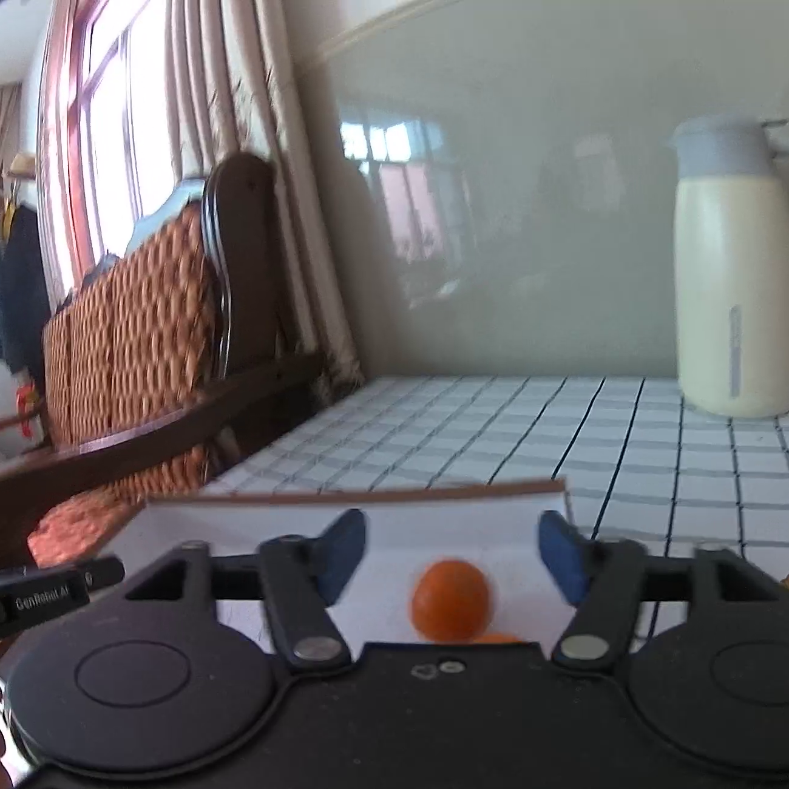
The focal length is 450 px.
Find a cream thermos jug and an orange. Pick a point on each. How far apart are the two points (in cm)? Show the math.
Cream thermos jug: pixel (737, 274), depth ~ 31.5 cm
Orange: pixel (450, 599), depth ~ 18.9 cm
Difference across the image ~ 31.2 cm
Depth difference = 31.5 - 18.9 = 12.6 cm
Straight-line distance = sqrt(difference across the image**2 + depth difference**2) = sqrt(31.2**2 + 12.6**2) = 33.6 cm
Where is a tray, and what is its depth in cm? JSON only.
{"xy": [464, 516], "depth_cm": 26.2}
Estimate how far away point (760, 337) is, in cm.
32.1
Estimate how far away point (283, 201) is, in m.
0.619
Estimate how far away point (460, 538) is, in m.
0.266
